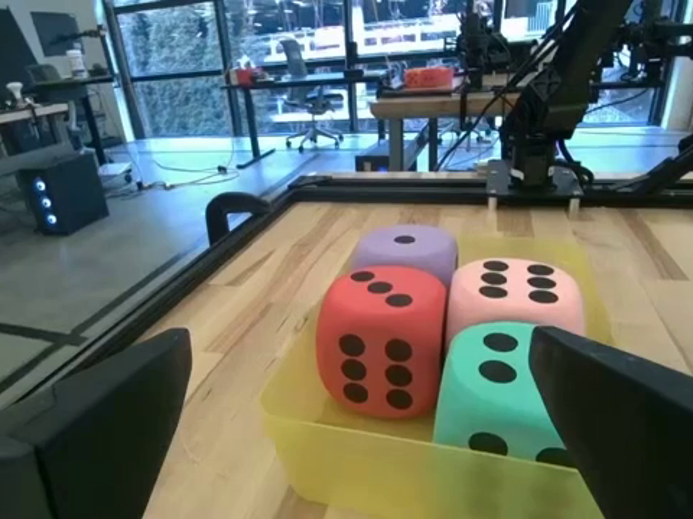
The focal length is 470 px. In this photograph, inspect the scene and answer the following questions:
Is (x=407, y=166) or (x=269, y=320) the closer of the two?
(x=269, y=320)

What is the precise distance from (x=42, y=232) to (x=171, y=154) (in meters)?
1.95

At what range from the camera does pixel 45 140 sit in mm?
3555

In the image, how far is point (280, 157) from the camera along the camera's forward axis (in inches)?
188.22

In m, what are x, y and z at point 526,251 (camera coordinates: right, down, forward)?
(0.151, -0.007, 0.401)

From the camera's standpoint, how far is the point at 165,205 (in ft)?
12.40

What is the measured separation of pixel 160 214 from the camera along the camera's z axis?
358.9 cm

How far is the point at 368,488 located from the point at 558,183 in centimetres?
57.4

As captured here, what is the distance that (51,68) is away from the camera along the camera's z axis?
3.67 m

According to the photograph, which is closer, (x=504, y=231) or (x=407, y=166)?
(x=504, y=231)

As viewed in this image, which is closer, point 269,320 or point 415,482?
point 415,482

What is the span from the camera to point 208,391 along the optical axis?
353 mm

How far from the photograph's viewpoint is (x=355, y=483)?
23.8 centimetres

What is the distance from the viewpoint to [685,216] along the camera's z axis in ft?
1.97

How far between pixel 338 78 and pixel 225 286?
4159 millimetres

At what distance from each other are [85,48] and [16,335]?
3287 mm

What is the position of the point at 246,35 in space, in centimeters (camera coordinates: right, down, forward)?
(-100.2, -223.5, 462.4)
